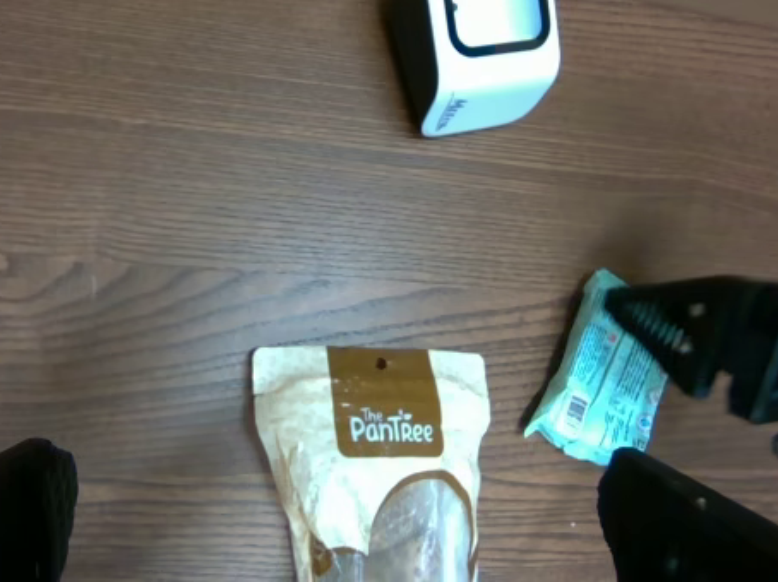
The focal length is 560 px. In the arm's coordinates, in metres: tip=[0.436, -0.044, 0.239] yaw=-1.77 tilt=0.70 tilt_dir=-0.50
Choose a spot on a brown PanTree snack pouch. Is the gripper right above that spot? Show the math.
Brown PanTree snack pouch: at (371, 413)
Going straight down, the gripper lands at: (229, 415)
Error right in the picture ~ 0.077 m
Error up in the picture ~ 0.002 m
Picture right, in the arm's axes = (cos(yaw), sin(yaw)) = (cos(-1.77), sin(-1.77)) = (-0.198, -0.980)
Picture up, in the arm's axes = (-sin(yaw), cos(yaw)) = (0.980, -0.198)
Move = error right * picture right + error up * picture up = 0.077 * (-0.198, -0.980) + 0.002 * (0.980, -0.198) = (-0.013, -0.076) m
Goal = tip + move = (0.436, -0.044) + (-0.013, -0.076) = (0.423, -0.120) m
Distance to move = sqrt((-0.013)**2 + (-0.076)**2) = 0.077 m
Lined up (within 0.02 m)? 0.077 >= 0.02, so no
